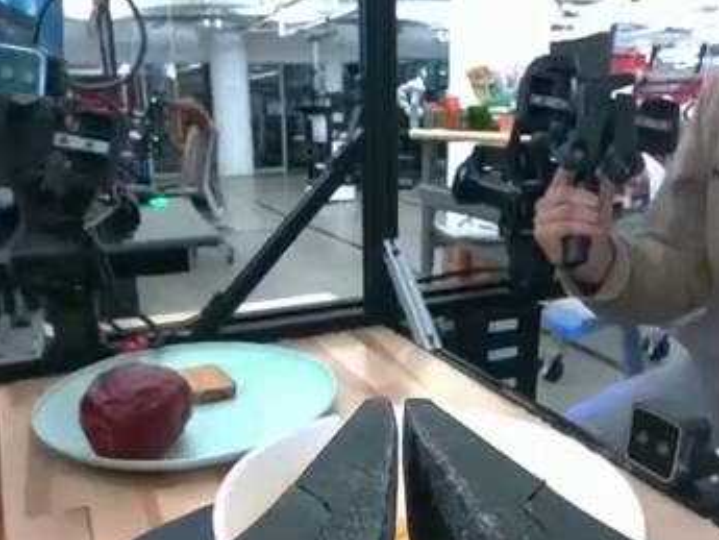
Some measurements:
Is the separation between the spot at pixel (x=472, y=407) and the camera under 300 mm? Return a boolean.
False

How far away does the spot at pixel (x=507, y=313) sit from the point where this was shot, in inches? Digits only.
36.0

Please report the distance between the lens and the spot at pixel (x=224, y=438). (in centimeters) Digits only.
53.9

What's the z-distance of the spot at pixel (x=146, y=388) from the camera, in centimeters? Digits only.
49.7

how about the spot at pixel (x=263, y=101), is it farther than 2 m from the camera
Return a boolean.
True

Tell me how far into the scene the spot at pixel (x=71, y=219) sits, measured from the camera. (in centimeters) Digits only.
66.8

